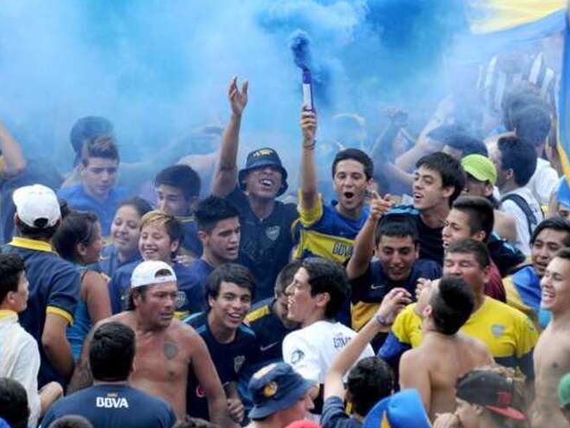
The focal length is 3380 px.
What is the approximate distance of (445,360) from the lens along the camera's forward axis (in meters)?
14.9

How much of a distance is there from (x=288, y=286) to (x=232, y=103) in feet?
9.90

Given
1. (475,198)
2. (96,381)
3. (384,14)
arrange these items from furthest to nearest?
1. (384,14)
2. (475,198)
3. (96,381)

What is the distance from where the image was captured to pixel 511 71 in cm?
2305

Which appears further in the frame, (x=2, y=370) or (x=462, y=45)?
(x=462, y=45)

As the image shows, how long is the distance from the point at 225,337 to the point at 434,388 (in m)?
2.51

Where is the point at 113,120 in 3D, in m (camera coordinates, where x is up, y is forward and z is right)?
(0.63, 22.89, -1.16)

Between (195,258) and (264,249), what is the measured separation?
471 millimetres

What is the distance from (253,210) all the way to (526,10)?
8.77ft

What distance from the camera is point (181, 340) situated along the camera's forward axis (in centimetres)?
1637

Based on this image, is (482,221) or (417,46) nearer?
(482,221)

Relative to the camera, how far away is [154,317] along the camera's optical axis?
53.5ft

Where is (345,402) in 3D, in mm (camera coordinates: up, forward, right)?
(-821, 14750, 263)

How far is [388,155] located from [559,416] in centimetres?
738

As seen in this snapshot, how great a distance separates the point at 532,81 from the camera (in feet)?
76.0

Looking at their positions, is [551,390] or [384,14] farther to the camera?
[384,14]

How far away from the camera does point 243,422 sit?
55.8ft

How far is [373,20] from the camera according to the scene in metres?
22.4

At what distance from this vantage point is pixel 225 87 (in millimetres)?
22859

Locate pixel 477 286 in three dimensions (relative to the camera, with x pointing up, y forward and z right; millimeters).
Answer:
(-349, 16174, 919)

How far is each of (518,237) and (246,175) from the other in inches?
71.0

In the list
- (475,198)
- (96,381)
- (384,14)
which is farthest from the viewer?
(384,14)

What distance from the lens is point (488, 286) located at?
667 inches
